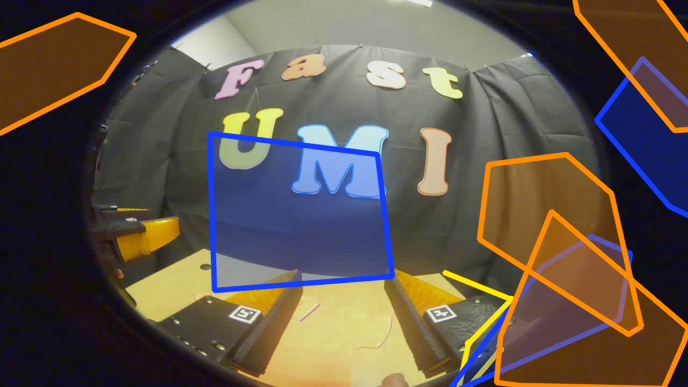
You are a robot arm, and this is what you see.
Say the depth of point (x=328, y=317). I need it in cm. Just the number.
36.2

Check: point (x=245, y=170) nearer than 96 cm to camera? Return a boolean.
true

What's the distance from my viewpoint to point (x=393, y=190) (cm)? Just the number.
63.9

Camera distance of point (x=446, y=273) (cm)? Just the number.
63.1

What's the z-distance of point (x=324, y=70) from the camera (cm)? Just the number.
66.0

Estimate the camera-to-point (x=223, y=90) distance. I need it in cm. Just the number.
65.7

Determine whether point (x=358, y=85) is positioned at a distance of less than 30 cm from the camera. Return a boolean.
false

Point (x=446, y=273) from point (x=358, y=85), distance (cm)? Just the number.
107.4

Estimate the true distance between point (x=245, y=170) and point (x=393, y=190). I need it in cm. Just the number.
63.3

